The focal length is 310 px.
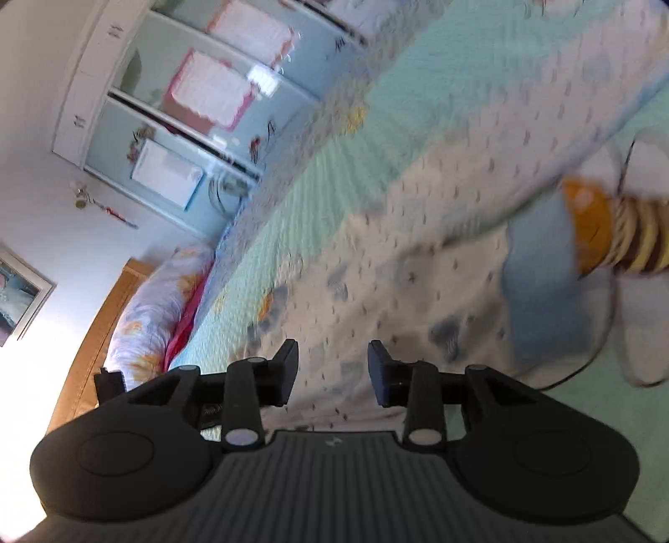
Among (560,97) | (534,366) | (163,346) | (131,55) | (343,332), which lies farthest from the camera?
(131,55)

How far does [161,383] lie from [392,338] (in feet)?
0.406

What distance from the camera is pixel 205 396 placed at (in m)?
0.085

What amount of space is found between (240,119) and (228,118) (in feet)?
0.288

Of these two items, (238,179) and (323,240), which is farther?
(238,179)

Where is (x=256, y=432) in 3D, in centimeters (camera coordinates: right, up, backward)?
(-1.8, -3.4, -5.9)

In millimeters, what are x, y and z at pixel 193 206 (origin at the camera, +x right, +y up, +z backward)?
(-1231, 578, -2410)

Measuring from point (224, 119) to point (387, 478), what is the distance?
95.95 inches

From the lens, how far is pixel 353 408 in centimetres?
16.5

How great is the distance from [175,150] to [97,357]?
164.7 cm

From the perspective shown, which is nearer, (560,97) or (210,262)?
(560,97)

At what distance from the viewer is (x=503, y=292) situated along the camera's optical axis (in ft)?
0.403

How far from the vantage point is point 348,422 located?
6.43 inches

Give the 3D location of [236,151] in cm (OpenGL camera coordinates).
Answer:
(-77.5, 94.3, -216.7)

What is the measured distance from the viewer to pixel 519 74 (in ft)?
0.550

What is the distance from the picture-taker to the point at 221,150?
2.146 metres

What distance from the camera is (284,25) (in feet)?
5.305

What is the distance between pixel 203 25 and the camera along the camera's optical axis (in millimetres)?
1514

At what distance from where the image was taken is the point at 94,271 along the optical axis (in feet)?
5.352

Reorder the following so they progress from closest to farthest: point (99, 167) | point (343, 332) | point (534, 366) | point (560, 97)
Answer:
point (534, 366) < point (560, 97) < point (343, 332) < point (99, 167)

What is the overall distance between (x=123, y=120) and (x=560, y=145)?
2.771 metres

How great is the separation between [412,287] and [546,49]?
0.693 feet

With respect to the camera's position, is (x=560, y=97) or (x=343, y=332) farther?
(x=343, y=332)
